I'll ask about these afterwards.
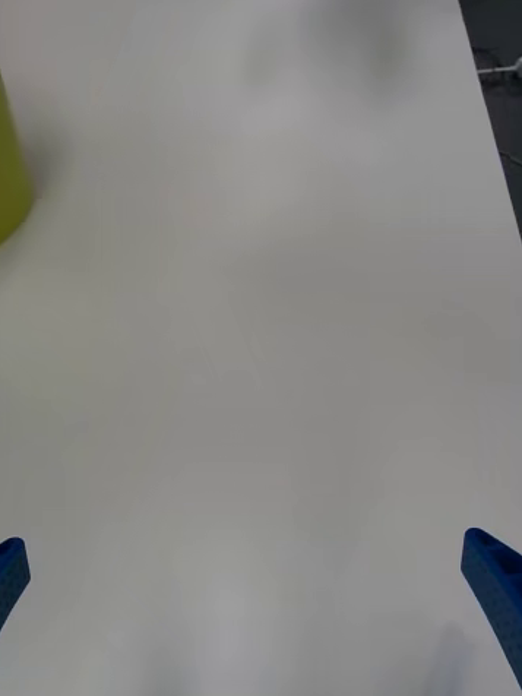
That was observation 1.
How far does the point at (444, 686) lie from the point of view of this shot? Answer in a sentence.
That's 30.1 centimetres.
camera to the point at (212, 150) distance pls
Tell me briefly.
Approximately 56.1 centimetres.
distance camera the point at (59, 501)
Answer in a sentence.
It's 36.2 centimetres away.
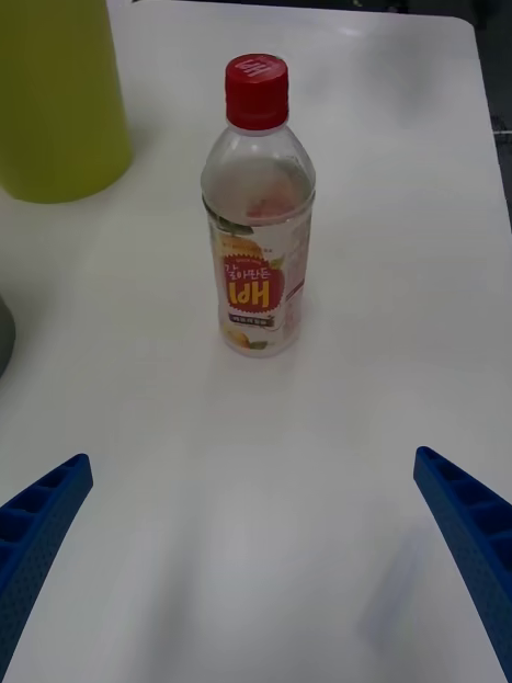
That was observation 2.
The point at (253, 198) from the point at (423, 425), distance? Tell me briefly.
20.9 centimetres
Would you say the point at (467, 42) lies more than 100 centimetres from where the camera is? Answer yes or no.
No
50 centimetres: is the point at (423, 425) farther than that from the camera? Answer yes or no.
No
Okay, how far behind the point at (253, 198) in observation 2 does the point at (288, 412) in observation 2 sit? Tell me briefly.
About 9.7 centimetres.
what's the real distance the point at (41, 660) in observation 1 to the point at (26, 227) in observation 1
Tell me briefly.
Around 35.1 centimetres, point to point.
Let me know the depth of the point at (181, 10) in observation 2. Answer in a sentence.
I'd estimate 75.8 centimetres.
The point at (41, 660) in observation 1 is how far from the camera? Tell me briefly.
30.9 centimetres from the camera.
